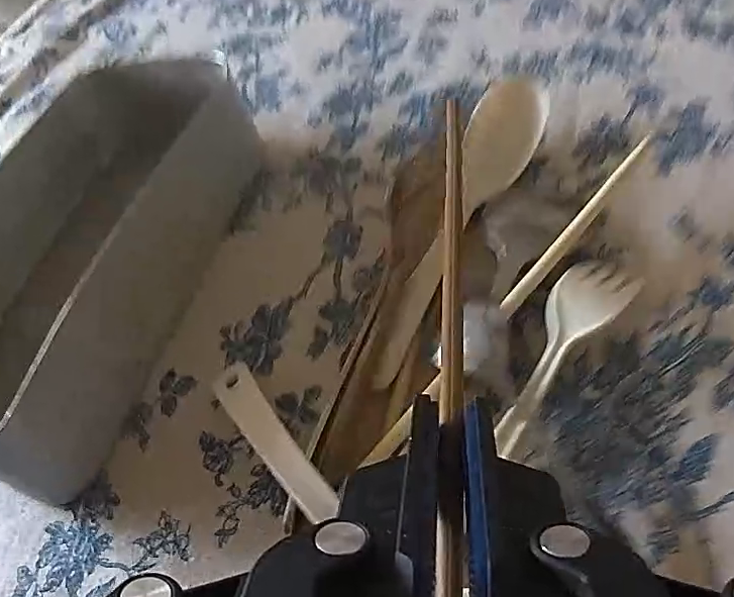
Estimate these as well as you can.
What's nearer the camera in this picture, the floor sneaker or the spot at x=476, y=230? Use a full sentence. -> I can't tell, because I don't see any floor sneaker.
Find the distance between the cream fork and the camera. Use a full sentence. -> The z-distance from the camera to the cream fork is 191mm.
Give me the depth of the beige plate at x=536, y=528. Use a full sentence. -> The camera can't see the beige plate from here.
At which pixel can you see the cream spoon, and how far away, in mm? -> x=505, y=150, 256mm
